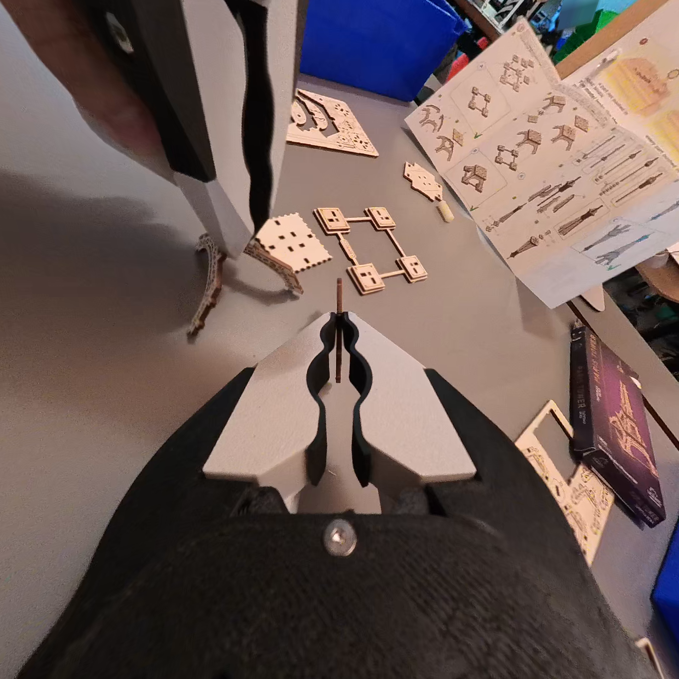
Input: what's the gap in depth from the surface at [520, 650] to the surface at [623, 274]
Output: 270.1 centimeters
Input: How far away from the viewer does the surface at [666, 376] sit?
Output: 44.0 centimeters
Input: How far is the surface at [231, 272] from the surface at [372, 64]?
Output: 38.1 centimeters
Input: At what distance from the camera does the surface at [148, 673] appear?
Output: 3.7 centimeters
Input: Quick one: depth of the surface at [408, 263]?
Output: 25.7 centimeters
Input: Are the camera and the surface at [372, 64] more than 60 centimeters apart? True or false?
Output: False
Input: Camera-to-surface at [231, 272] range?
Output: 17.7 centimeters
